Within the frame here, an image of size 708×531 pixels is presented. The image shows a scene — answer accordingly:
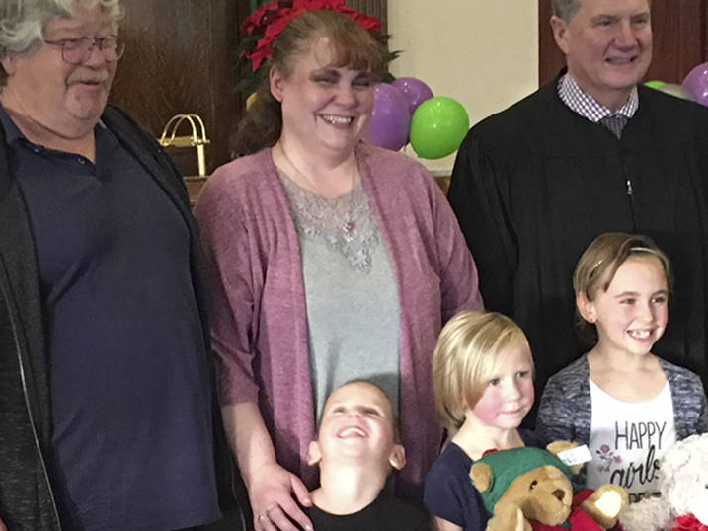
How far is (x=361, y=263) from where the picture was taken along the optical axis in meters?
2.07

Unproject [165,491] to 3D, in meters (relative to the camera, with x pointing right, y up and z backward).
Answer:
(-0.26, -0.31, -1.88)

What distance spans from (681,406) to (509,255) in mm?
382

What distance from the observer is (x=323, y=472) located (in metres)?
2.04

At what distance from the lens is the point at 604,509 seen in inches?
81.9

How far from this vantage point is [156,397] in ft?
6.13

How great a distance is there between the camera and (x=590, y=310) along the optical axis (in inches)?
89.4

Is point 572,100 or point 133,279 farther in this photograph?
point 572,100

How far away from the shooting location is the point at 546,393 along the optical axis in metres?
2.28

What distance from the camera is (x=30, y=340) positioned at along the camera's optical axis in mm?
1772

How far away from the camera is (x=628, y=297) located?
2.21 metres

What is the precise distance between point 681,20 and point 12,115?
230 inches

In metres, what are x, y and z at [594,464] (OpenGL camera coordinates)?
(0.40, -0.33, -2.25)

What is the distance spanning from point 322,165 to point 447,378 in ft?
1.24

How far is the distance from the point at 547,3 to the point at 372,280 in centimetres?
480

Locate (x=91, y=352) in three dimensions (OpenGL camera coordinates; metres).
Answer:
(-0.35, -0.12, -1.82)

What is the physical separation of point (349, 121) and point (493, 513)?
2.05 ft

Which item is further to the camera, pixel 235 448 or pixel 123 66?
pixel 123 66

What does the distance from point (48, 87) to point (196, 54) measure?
4.84 meters

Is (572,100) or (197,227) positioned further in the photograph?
(572,100)

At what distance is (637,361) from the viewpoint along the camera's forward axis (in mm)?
2277

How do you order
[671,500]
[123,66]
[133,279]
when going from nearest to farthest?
[133,279] → [671,500] → [123,66]

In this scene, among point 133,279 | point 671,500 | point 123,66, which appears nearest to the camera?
point 133,279
